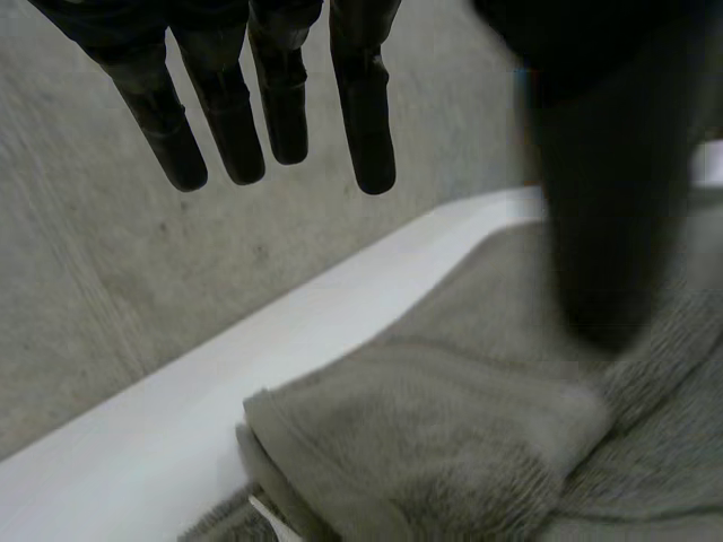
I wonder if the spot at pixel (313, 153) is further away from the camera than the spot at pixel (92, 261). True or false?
true
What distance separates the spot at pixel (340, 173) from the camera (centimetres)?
74.7cm
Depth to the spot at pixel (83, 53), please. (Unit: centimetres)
49.1cm
